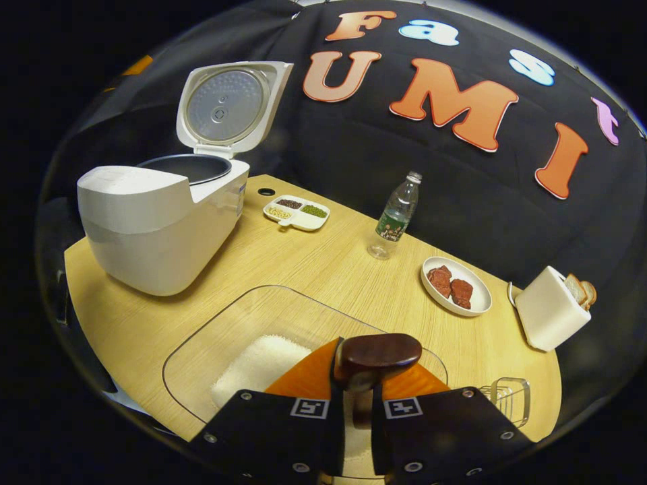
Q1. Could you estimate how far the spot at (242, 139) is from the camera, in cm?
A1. 38.2

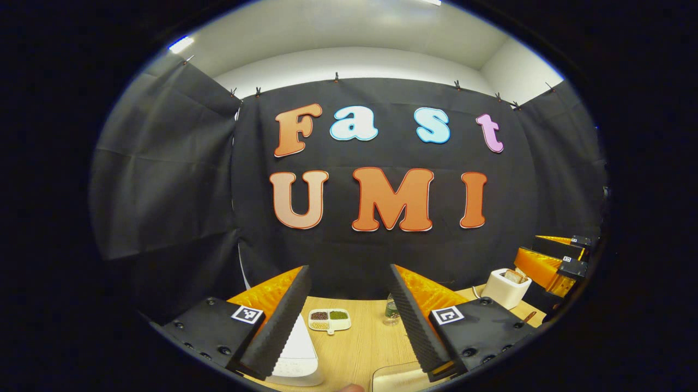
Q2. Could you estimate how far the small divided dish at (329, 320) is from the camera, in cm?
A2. 49.6

